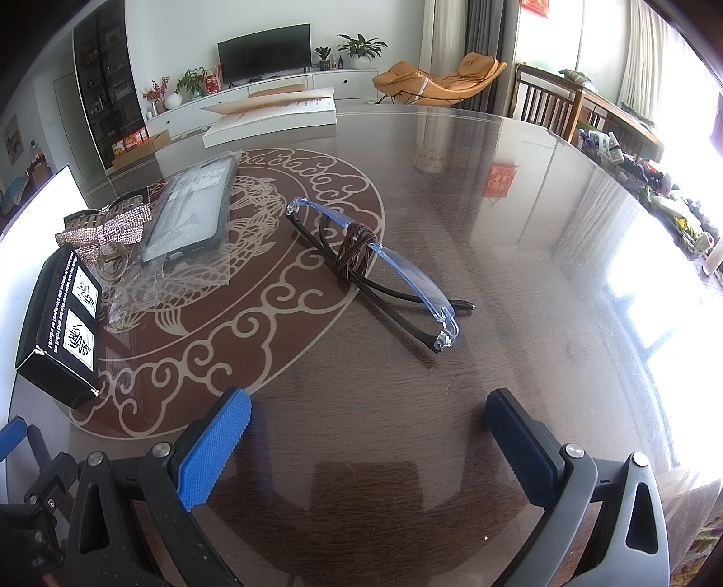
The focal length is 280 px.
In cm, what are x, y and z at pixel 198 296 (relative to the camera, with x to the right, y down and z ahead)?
(-10.4, -0.9, 15.0)

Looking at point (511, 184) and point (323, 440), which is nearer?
point (323, 440)

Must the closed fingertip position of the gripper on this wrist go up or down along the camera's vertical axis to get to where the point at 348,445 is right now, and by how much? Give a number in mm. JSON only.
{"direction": "down", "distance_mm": 19}

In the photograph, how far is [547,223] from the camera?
0.200m

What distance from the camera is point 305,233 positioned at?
0.172m

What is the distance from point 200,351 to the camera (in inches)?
5.07

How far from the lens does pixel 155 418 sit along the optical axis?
0.105 metres

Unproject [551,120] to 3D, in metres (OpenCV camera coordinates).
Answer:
(1.369, -1.402, 1.338)

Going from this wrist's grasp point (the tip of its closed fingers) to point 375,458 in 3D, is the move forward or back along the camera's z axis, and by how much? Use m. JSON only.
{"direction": "back", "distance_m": 0.027}

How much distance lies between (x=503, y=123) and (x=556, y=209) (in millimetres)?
334

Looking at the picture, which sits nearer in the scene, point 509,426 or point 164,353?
point 509,426

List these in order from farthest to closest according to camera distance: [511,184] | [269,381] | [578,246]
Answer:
1. [511,184]
2. [578,246]
3. [269,381]

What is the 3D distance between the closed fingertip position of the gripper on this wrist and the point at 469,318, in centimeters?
6.5

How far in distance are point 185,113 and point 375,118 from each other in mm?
2886

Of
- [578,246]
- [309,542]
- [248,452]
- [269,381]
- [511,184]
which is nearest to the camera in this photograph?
[309,542]

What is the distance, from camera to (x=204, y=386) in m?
0.117

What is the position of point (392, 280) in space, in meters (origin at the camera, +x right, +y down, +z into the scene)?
(0.015, -0.017, 0.157)

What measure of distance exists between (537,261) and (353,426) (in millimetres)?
165

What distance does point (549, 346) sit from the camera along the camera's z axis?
130mm

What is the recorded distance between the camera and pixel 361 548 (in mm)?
79

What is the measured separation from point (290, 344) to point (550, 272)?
17.5cm

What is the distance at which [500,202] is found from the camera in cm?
21.4

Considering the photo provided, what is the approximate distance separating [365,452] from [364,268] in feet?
0.319

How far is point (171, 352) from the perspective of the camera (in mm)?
127

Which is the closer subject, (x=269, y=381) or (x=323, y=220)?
(x=269, y=381)

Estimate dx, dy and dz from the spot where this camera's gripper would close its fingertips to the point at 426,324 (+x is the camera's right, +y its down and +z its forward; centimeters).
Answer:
(2.9, -2.9, 1.0)

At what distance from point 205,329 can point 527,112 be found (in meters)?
2.483
